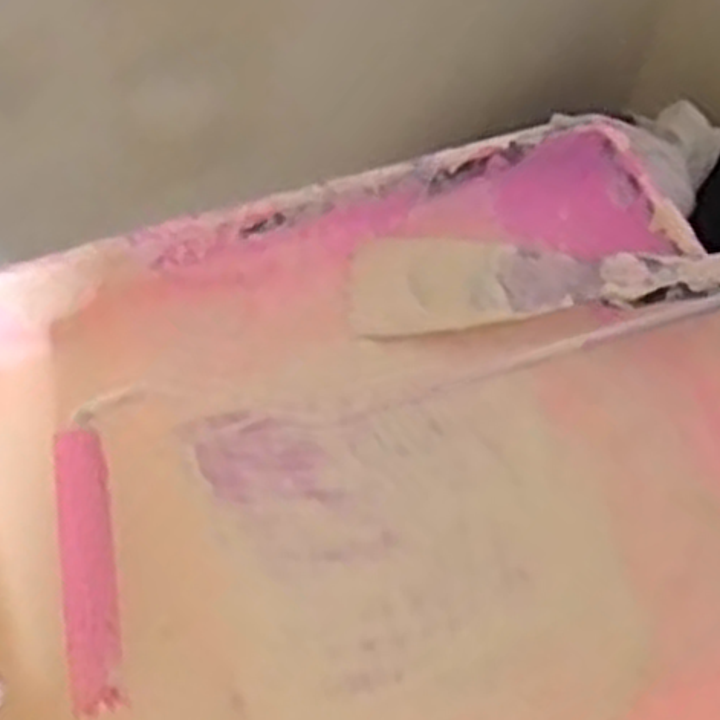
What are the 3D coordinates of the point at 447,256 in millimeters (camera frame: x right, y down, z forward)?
(38, -46, 530)

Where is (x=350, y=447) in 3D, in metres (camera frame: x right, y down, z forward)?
(-0.004, 0.037, 0.501)

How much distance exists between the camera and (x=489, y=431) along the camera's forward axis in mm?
508

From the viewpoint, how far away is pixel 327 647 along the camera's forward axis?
1.518 ft

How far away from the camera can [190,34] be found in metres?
0.998

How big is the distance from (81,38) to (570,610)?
64.8cm

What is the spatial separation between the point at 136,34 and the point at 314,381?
1.791 ft

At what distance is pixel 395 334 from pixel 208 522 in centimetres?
11.7

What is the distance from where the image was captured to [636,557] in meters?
0.484

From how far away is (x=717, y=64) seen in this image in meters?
1.273

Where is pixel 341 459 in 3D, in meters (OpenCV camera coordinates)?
(-0.008, 0.042, 0.498)

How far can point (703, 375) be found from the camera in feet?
1.736

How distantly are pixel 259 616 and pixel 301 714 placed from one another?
0.042 metres

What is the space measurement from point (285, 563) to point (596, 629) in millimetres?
125

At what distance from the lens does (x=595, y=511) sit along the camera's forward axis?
19.40 inches

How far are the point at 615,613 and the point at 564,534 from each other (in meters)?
0.037

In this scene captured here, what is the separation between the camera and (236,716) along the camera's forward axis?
45.3 cm

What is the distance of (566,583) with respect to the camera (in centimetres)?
47.6
